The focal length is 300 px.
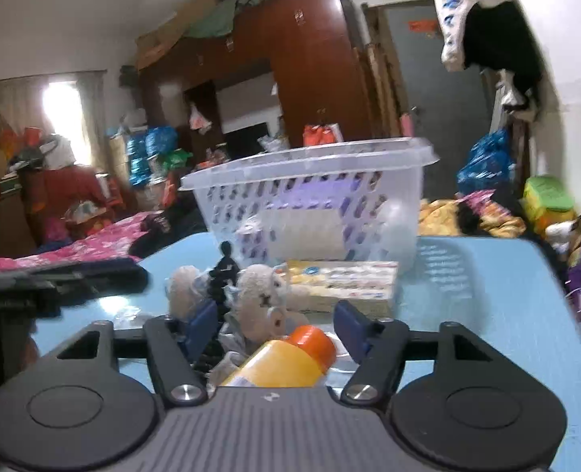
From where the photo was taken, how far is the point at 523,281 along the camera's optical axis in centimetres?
23.2

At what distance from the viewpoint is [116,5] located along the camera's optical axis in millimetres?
2359

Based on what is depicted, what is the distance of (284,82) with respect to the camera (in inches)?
96.81

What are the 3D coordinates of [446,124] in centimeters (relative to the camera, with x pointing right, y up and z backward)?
(138.3, 97.9, -224.9)

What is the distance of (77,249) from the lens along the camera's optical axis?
150.8 centimetres

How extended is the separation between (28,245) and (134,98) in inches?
95.77

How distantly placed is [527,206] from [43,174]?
3.677m

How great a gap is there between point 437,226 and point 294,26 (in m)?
2.230

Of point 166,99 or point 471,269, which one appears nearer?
point 471,269

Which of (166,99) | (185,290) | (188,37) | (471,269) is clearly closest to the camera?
(185,290)

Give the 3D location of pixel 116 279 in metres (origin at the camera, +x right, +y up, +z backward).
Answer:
(-0.105, -0.027, -0.158)

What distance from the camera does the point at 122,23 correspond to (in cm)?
279.4

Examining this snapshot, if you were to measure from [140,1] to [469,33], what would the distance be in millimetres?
3708

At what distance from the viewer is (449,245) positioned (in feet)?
1.109

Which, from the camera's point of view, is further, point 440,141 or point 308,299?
point 440,141

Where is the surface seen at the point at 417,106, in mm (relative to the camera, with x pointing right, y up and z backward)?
(1135, 1141, -2303)

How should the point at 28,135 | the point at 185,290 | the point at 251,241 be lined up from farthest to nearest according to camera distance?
the point at 28,135 → the point at 251,241 → the point at 185,290

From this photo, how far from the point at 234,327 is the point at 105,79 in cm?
435.2

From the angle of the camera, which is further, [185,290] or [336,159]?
[336,159]

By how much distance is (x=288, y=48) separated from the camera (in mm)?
2308

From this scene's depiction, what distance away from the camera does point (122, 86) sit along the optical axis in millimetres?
3289

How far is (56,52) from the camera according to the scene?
233.0cm

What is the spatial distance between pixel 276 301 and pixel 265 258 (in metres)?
0.178
